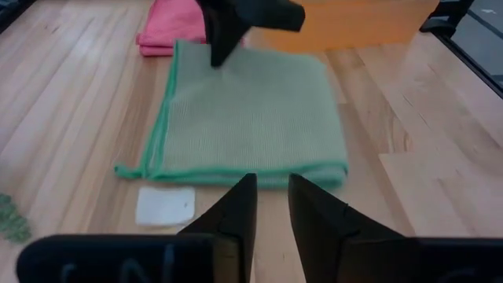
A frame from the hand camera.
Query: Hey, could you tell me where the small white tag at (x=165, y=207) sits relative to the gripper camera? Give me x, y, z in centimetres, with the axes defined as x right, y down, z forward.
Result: (-7.7, 5.5, 22.2)
